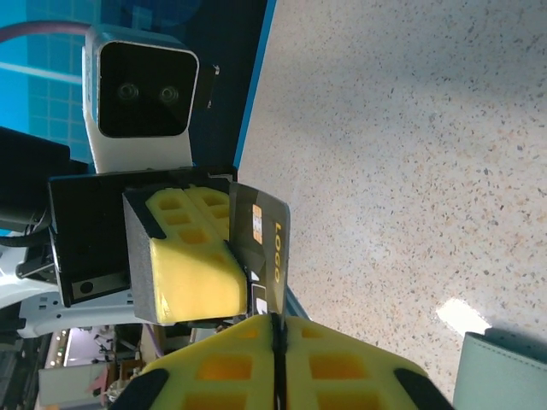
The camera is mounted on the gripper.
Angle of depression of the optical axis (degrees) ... 26
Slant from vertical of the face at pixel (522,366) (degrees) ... 83
